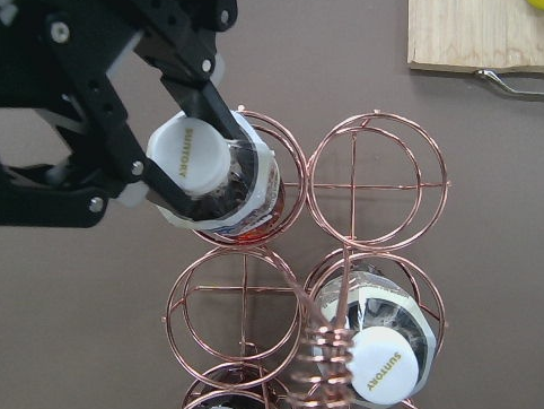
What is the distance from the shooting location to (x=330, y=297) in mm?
326

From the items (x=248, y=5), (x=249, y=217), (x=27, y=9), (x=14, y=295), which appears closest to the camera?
(x=27, y=9)

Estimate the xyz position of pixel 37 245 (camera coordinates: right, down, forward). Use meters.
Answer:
(-0.198, 0.035, 0.444)

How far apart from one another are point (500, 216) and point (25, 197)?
419 mm

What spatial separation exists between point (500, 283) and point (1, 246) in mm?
429

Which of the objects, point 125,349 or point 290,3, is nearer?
point 125,349

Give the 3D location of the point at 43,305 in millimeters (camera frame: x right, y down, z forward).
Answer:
(-191, 84, 440)

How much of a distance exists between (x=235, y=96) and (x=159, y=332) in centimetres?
21.4

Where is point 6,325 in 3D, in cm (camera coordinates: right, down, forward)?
(-22.1, 10.1, 43.7)

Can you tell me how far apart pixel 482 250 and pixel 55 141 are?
385mm

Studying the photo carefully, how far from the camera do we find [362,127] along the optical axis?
46.5cm

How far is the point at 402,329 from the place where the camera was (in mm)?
286

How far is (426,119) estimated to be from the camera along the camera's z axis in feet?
1.550

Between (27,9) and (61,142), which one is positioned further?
(61,142)

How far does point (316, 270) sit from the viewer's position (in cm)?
45.0

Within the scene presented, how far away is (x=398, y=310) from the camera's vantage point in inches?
11.41

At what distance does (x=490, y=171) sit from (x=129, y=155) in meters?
0.383

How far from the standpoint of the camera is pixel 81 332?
1.444 ft

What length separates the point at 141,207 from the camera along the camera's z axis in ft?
1.476

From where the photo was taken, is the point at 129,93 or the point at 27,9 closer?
the point at 27,9

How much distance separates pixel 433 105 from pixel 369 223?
0.123m

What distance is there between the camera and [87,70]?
155 mm

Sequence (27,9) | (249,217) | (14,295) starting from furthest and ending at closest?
(14,295) > (249,217) > (27,9)
